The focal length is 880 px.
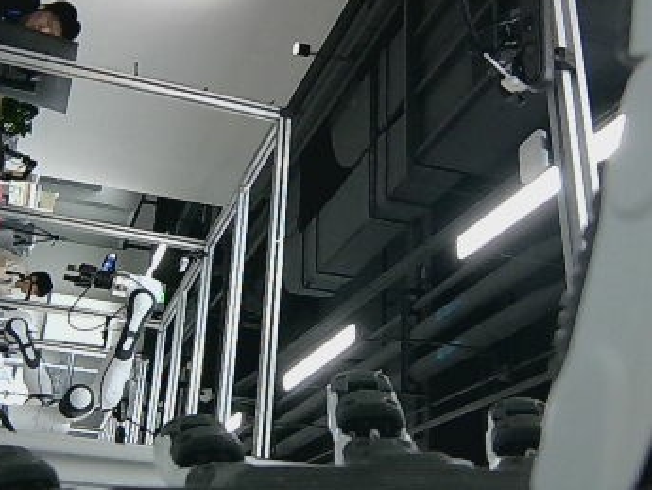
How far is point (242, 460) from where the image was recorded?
205 millimetres

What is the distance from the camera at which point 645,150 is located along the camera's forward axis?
86 millimetres

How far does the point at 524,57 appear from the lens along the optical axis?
93.0 cm

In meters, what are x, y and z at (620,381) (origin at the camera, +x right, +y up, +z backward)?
(0.027, -0.012, -0.081)

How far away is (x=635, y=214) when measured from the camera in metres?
0.085

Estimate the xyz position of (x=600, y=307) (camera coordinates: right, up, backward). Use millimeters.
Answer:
(26, -6, -85)

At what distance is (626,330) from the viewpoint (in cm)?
8.1

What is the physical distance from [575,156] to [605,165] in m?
0.817

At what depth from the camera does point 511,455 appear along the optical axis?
19.8cm

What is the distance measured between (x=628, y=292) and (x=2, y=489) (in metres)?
0.137

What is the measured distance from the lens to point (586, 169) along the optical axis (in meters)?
0.866

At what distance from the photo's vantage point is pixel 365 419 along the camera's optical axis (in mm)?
203

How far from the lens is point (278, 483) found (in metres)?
0.110

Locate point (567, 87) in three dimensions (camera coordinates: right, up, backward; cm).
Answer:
(24.6, 16.0, -90.2)
